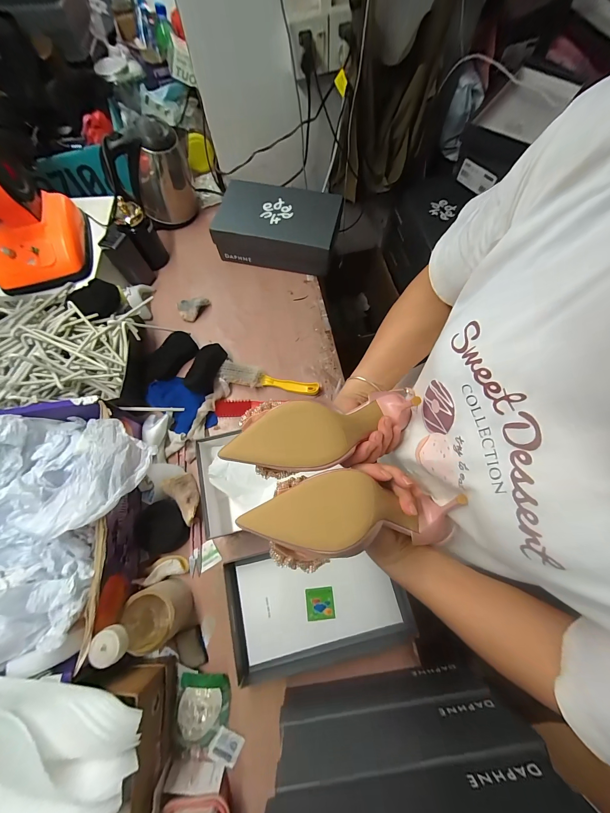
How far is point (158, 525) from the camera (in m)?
0.542
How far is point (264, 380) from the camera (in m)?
0.643
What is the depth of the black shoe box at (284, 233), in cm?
76.6
